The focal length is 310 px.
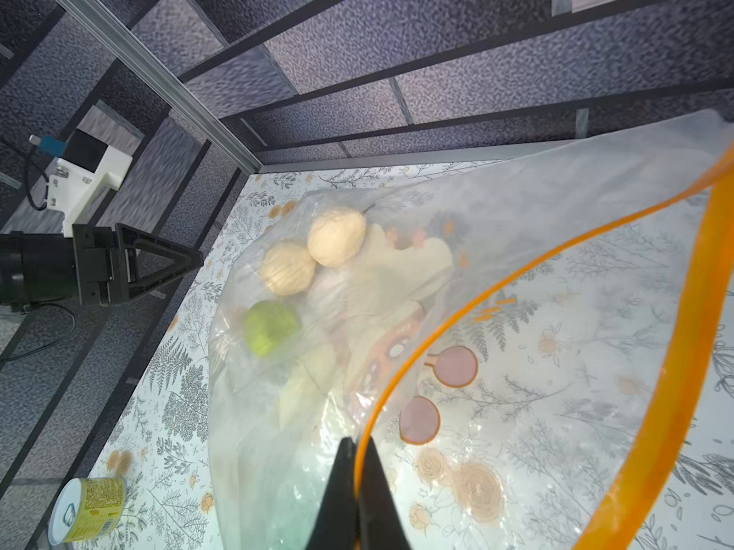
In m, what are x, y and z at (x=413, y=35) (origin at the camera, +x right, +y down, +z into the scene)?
(0.053, -0.261, 0.366)

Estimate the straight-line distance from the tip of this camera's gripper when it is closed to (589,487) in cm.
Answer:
23.6

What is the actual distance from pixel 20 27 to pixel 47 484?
0.700 m

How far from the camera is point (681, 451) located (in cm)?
22.0

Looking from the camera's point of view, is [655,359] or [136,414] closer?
[655,359]

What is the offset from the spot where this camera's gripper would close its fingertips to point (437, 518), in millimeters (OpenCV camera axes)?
(64, 143, 172)

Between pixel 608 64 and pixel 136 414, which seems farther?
pixel 136 414

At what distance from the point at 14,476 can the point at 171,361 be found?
296 millimetres

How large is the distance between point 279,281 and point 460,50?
1.115 ft

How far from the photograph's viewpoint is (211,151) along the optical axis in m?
0.670

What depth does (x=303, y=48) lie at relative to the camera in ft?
1.420

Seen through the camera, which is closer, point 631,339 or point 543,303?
point 631,339

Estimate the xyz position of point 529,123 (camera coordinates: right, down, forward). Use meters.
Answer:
(0.204, -0.180, 0.403)

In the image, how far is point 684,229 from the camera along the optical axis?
0.898 feet

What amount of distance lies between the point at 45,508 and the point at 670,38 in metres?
1.062

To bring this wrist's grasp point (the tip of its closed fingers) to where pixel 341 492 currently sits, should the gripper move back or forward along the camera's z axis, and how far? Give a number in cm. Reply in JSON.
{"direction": "back", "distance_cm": 2.4}

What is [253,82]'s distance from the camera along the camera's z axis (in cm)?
53.0

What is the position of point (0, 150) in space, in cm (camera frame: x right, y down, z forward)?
(-54.1, -17.2, 42.6)

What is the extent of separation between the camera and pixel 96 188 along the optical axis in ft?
0.951

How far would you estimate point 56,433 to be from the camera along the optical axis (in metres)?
0.522

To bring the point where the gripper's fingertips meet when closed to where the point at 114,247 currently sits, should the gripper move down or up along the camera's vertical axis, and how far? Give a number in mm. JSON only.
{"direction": "up", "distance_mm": 75}

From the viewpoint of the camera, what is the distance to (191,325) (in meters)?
0.565

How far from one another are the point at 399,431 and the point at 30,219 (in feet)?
2.061

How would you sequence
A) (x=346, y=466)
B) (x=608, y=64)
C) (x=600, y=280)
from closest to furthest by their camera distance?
(x=346, y=466) → (x=600, y=280) → (x=608, y=64)

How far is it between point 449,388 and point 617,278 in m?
0.172

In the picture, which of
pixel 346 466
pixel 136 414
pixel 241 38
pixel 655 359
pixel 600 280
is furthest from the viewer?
pixel 136 414

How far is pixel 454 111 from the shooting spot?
430mm
